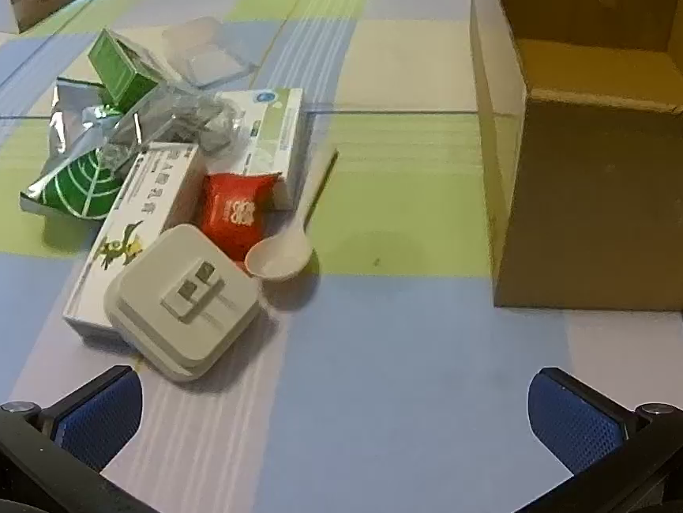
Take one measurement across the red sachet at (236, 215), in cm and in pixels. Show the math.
True size ~ 3.6 cm
Endpoints: (203, 212), (263, 218)
Size in the image = sqrt((263 - 203)**2 + (218 - 212)**2) = 60 px
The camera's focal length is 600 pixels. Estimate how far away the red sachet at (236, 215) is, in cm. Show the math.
Distance from the camera = focal length * true size / size in the image = 600 * 3.6 / 60 = 36.0 cm
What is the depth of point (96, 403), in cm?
10.0
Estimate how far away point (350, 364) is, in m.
0.295
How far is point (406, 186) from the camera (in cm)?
39.4
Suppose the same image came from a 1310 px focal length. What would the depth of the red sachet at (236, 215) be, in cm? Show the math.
Distance from the camera = focal length * true size / size in the image = 1310 * 3.6 / 60 = 78.6 cm
